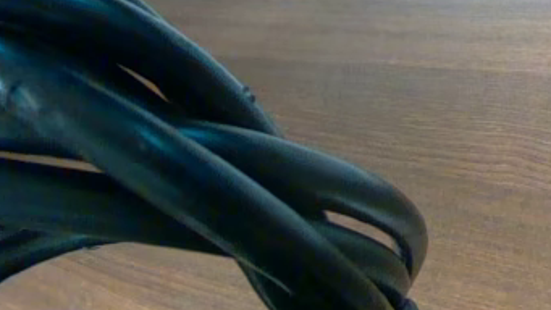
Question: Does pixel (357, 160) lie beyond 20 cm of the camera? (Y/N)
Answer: Y

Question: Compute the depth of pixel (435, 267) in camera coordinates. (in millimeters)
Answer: roughly 379 mm

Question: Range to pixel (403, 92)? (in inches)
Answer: roughly 19 in

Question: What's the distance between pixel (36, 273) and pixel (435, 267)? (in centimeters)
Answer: roughly 43 cm

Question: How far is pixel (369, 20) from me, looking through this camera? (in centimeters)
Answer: roughly 55 cm

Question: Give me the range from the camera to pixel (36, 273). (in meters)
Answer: roughly 0.60 m

